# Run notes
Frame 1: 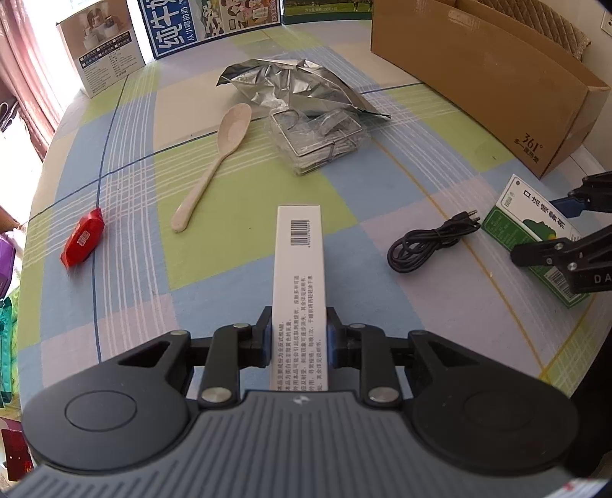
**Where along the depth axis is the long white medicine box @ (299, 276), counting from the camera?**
Depth: 13.9 cm.

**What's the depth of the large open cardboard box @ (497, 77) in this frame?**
About 21.4 cm.

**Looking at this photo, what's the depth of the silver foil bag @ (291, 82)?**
That's 25.7 cm.

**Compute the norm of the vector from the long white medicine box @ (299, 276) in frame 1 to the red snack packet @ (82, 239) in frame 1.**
19.2 cm

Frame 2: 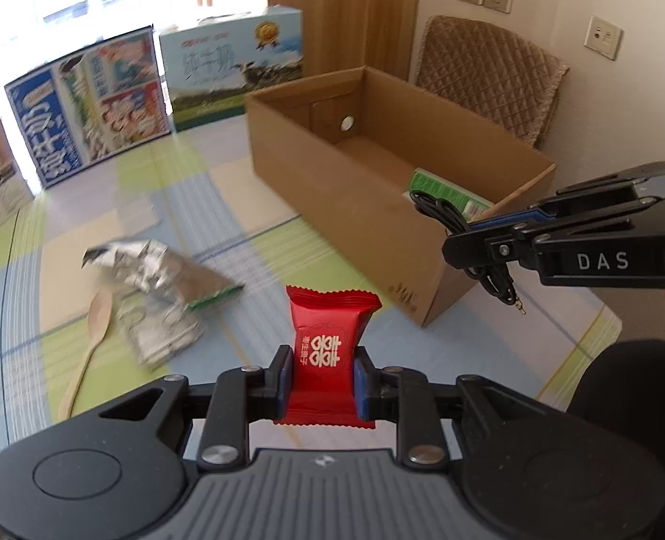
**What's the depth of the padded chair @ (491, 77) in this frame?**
I'd say 71.5 cm.

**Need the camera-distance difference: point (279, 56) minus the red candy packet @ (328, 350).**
Just about 43.2 cm.

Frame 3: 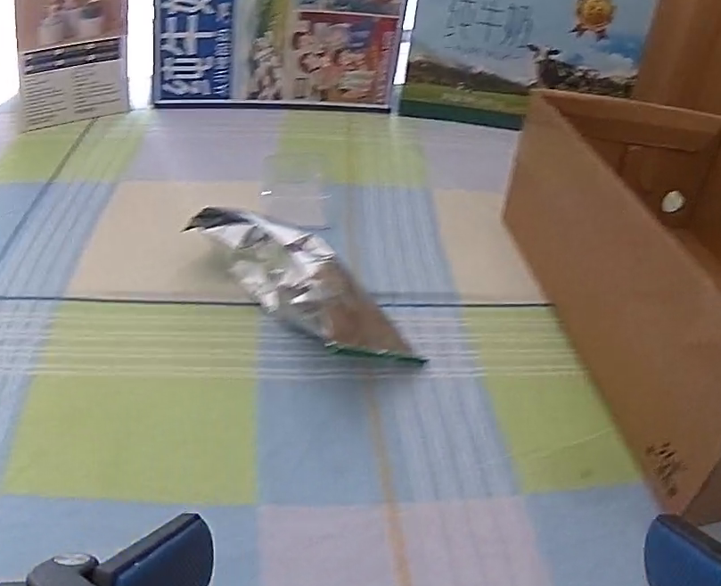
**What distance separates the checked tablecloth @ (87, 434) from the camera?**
The depth is 35.1 cm.

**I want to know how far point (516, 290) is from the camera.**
It's about 50.2 cm away.

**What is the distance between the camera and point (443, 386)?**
That's 41.1 cm.

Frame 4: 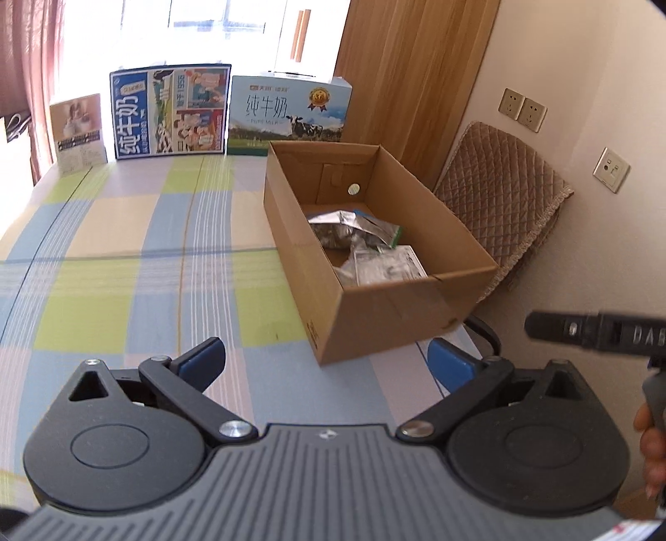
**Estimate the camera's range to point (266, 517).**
Somewhere near 3.7 cm.

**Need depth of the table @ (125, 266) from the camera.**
38.4 cm.

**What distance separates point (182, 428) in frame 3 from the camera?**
36.4 cm, roughly.

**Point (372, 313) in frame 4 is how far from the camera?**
Maybe 29.5 cm.

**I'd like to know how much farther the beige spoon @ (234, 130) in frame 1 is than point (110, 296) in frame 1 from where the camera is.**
Just about 8.6 cm.

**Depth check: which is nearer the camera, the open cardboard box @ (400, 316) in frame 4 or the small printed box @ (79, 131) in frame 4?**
The nearer one is the open cardboard box.

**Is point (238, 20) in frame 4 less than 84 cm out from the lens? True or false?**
false

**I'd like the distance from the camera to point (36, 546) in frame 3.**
Depth: 28.9 cm.

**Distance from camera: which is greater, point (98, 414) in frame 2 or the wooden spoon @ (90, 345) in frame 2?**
I'd go with the wooden spoon @ (90, 345) in frame 2.

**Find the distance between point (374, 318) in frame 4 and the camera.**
It's about 30.2 cm away.

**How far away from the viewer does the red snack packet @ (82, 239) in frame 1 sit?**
I'd estimate 19.1 cm.

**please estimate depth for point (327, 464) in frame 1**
Maybe 4.1 cm.

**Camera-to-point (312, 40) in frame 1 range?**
I'd say 41.6 cm.

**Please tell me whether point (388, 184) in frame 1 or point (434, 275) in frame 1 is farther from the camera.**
Point (388, 184) in frame 1, I'd say.

